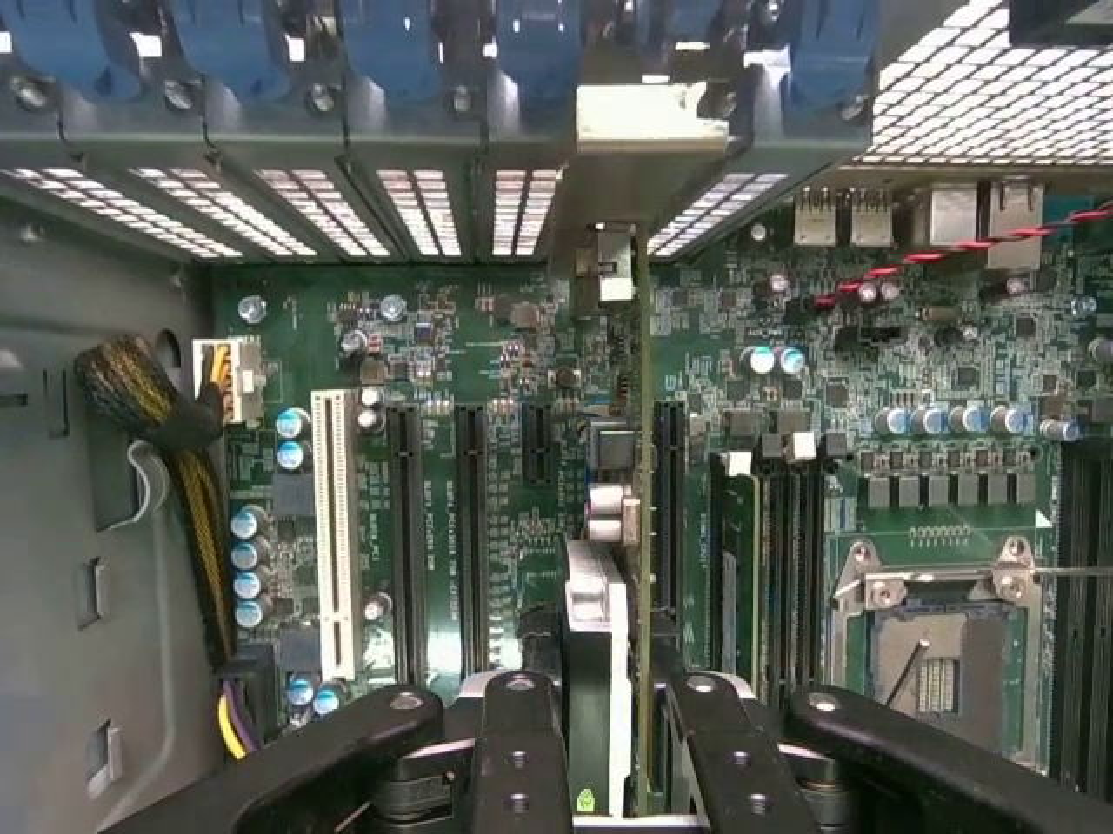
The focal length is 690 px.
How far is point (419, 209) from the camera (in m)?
0.146
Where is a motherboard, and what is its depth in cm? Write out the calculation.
Location: (866, 459)
Edges: (226, 450), (1079, 497)
Size in the image = √((1079 - 226)² + (497 - 450)²) = 854 px
True size ≈ 27.9 cm
Depth = focal length · true size / size in the image = 690 · 27.9 / 854 = 22.5 cm
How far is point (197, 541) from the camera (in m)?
0.196
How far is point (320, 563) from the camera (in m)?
0.201
